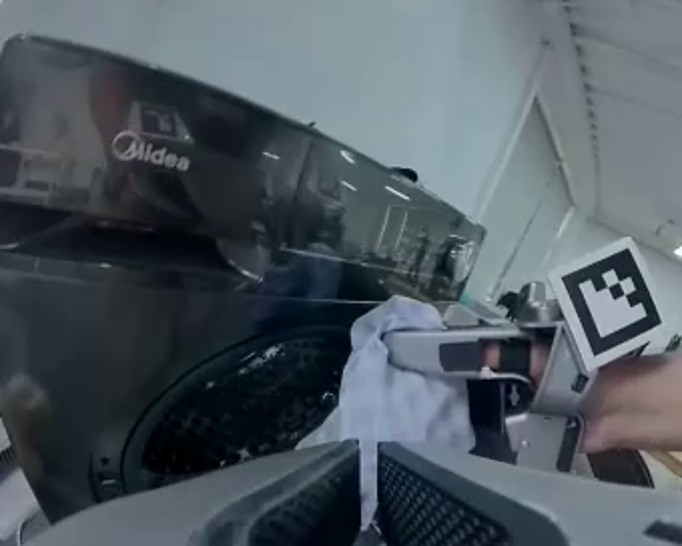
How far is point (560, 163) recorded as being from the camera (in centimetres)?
289.5

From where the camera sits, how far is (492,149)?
1.717 m

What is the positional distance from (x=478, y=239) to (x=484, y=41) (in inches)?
57.54

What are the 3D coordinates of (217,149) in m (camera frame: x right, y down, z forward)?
(-0.075, -0.075, 0.173)

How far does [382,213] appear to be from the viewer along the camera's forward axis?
28.2 centimetres

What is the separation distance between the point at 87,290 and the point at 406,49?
51.11 inches

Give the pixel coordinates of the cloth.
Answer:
[382, 370]

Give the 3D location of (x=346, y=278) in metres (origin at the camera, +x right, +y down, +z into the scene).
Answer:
(0.005, 0.005, 0.290)

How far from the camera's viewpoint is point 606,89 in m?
1.770

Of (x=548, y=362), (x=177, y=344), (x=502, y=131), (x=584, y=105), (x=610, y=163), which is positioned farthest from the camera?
(x=610, y=163)

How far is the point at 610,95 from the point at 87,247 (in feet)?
10.733

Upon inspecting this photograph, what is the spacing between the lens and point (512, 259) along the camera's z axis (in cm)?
326.4

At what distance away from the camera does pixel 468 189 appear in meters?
1.744

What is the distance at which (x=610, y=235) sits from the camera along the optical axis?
386.4cm

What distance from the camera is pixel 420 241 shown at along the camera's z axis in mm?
340

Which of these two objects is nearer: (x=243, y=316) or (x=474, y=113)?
(x=243, y=316)

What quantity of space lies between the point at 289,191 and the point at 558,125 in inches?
125.78

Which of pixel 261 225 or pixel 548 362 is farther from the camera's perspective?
pixel 261 225
